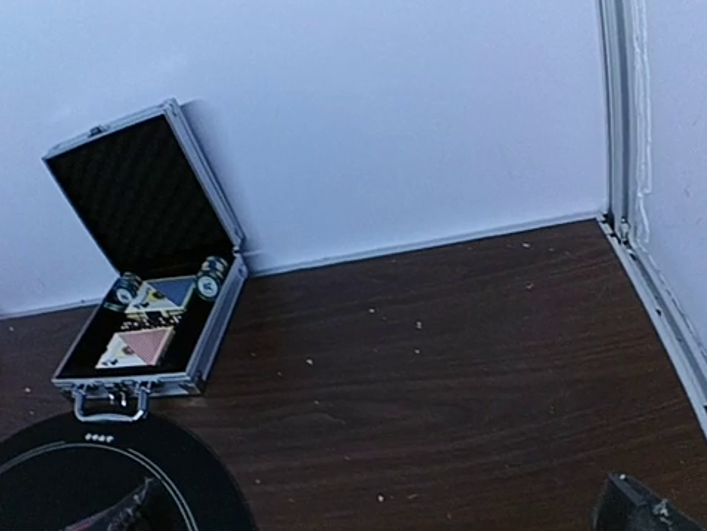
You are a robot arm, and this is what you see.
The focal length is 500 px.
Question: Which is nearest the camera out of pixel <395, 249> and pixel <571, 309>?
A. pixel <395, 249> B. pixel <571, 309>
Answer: B

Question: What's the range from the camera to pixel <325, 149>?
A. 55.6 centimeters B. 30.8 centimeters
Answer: A

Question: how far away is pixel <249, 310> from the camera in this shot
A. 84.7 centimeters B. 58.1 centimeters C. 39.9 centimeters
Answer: B

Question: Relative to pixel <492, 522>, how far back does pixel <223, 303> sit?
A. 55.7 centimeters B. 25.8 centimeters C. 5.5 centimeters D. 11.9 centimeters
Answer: B

